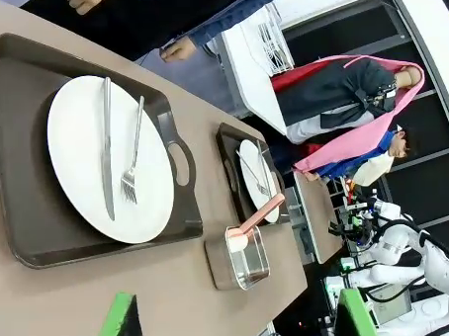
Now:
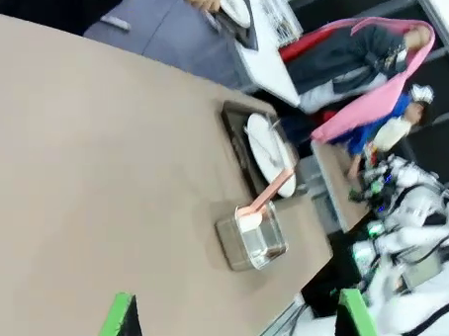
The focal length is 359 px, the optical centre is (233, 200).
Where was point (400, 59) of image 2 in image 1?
[388, 99]
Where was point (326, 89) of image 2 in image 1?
[314, 122]
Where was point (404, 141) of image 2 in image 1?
[382, 180]
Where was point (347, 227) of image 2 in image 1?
[321, 260]
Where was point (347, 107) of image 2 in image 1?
[333, 141]
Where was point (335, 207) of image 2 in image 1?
[312, 238]
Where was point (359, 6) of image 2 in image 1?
[352, 42]
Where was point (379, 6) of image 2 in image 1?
[373, 44]
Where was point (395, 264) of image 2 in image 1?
[365, 299]
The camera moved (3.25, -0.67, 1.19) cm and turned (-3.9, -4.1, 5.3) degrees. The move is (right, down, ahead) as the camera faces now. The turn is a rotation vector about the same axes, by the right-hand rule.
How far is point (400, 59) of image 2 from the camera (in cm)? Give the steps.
In image 1: (388, 99)
Lens distortion: too large to triangulate
Depth by eye ~ 177.5 cm
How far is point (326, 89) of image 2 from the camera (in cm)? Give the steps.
In image 1: (314, 122)
Lens distortion: too large to triangulate
Depth by eye ~ 201.3 cm
